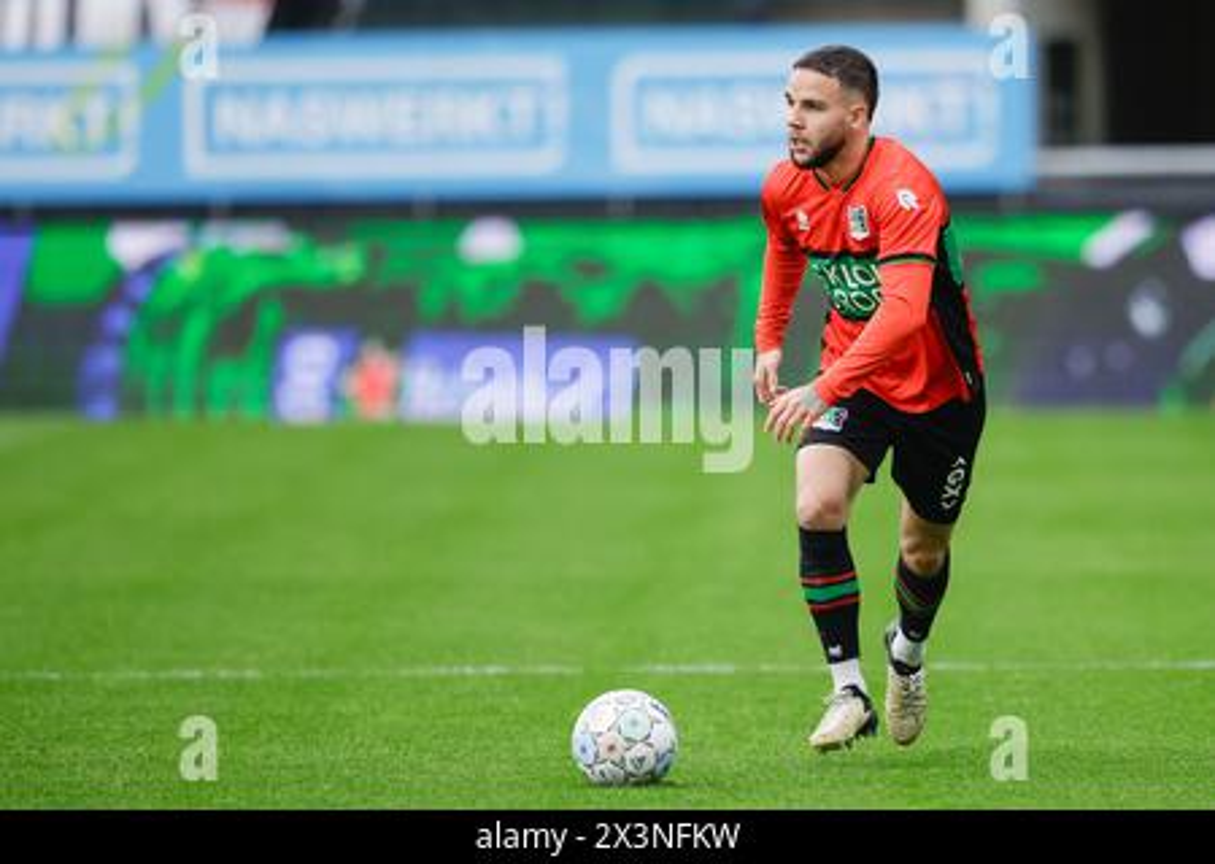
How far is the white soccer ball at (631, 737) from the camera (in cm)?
1656.2
